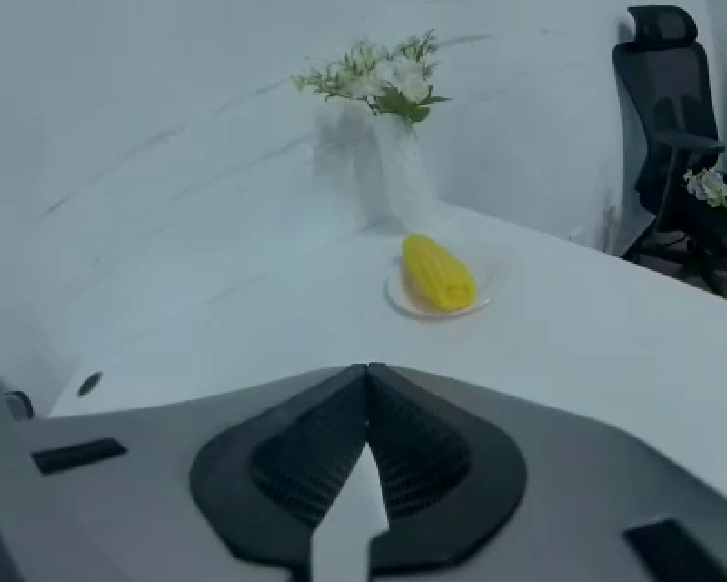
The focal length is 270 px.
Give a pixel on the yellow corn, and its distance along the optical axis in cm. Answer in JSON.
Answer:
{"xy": [438, 271], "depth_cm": 28.4}

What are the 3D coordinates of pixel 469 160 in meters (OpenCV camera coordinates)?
(0.259, -0.304, 0.581)

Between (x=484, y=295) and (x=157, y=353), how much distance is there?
534mm

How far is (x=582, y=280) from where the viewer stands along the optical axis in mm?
257

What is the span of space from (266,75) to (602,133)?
3.720ft

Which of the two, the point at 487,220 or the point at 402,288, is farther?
the point at 487,220

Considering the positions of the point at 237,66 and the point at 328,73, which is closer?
the point at 328,73

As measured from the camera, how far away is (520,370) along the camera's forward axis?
0.218 m

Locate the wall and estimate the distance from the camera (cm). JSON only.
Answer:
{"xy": [149, 42], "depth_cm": 27.9}

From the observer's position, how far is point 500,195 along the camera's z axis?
65.7cm

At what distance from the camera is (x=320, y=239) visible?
56.0cm

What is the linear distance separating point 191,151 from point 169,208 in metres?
0.114

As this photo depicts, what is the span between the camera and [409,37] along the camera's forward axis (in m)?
0.406

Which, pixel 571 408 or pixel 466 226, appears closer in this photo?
pixel 571 408

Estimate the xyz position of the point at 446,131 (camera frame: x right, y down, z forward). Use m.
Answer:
(0.189, -0.350, 0.529)

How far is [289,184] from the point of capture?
1.597 ft

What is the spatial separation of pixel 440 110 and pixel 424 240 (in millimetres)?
360

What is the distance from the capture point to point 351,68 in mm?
296

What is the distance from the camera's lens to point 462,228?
0.444 meters
